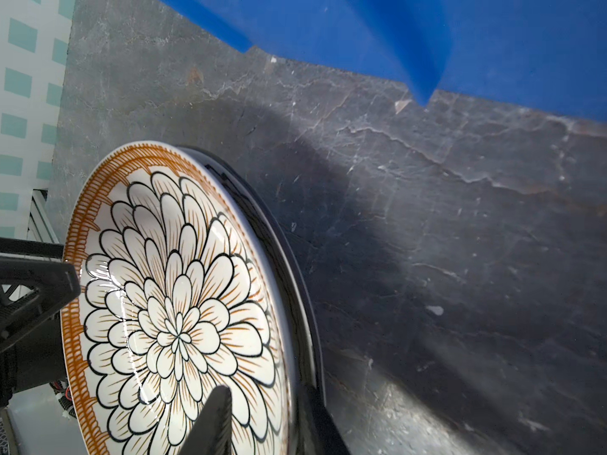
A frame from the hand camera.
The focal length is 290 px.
the petal-pattern plate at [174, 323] z-depth ... 18.6 cm.
the petal-pattern plate left/right from fingers ... Left 5.7 cm.
